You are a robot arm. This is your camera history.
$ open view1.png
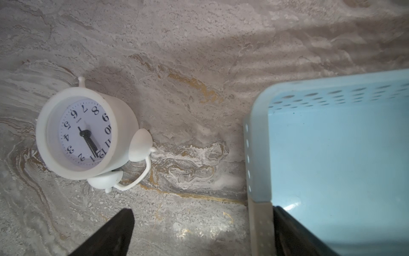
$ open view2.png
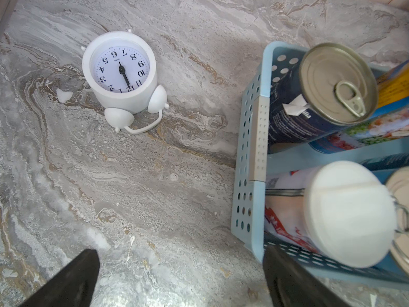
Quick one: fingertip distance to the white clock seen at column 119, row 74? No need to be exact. Roughly 0.20 m.
